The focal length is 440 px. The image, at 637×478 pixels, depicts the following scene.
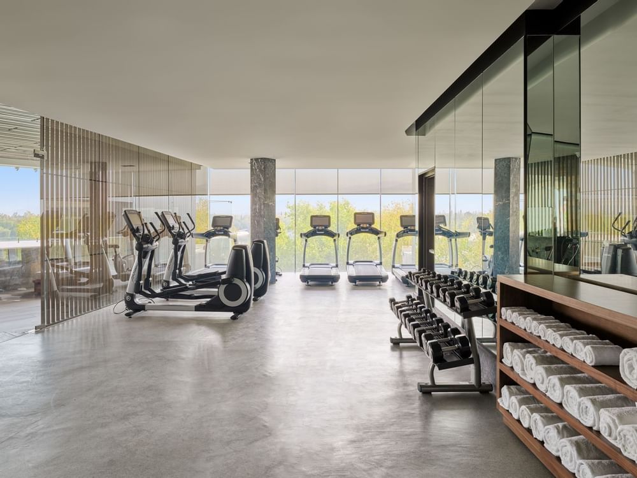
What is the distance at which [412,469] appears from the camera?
2328 millimetres

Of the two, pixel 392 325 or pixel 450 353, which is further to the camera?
pixel 392 325

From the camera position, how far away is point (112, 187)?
22.7 ft

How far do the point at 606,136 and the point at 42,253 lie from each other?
592cm

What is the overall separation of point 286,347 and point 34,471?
259 centimetres

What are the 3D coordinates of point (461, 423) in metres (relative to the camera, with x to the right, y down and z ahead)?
(0.93, 1.20, 2.87)

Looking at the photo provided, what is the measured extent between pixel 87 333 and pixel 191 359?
1832 millimetres

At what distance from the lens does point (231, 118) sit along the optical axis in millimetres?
5410

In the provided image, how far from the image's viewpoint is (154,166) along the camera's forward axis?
8.32m

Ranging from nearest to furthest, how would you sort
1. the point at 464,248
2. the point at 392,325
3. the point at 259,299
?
1. the point at 464,248
2. the point at 392,325
3. the point at 259,299

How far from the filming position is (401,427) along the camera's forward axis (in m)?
2.83

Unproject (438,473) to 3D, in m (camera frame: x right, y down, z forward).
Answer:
(0.62, 1.22, 2.28)

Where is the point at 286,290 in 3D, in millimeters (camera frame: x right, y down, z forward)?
(-636, 1014, 8711)

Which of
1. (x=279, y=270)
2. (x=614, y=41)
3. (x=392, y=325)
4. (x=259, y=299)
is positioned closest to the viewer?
(x=614, y=41)

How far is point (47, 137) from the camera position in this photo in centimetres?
552

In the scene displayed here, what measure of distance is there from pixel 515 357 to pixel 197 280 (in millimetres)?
5836

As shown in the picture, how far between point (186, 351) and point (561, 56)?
13.6ft

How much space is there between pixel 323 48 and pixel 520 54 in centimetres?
149

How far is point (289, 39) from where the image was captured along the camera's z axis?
303 centimetres

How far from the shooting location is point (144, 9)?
259 centimetres

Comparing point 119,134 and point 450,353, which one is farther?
point 119,134

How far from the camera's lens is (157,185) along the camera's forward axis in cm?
843
